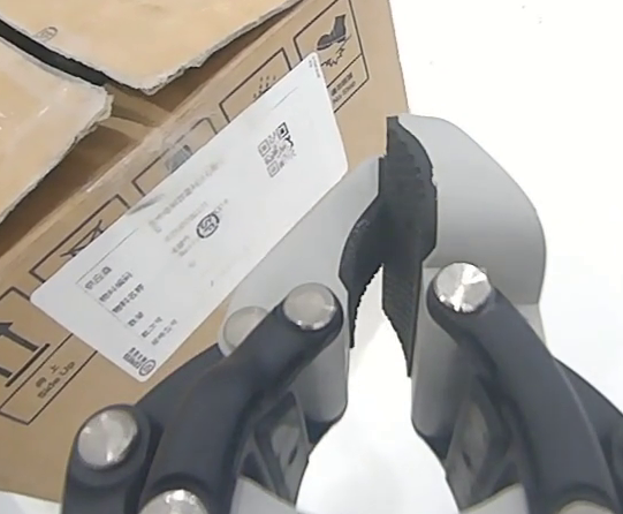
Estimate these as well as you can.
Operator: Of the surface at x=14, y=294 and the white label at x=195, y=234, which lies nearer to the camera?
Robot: The surface at x=14, y=294 is closer.
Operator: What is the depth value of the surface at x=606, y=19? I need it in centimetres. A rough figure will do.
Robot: Looks like 36 cm.
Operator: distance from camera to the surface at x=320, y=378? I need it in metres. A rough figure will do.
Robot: Roughly 0.09 m.
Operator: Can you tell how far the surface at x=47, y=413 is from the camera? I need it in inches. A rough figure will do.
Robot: Depth: 8 in.
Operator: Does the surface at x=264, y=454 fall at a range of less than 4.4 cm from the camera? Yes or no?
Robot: no
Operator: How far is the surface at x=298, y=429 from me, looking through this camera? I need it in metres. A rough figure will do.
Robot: That's 0.09 m.
